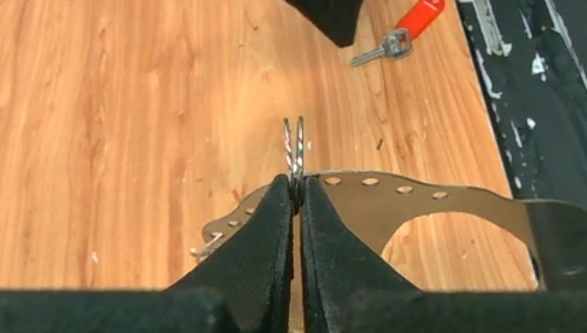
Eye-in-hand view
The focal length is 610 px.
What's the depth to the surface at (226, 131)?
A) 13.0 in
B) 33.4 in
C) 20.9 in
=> C) 20.9 in
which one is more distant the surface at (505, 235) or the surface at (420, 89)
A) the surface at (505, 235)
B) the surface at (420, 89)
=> B) the surface at (420, 89)
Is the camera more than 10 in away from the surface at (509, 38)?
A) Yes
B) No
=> A) Yes
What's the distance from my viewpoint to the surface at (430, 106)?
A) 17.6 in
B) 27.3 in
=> A) 17.6 in
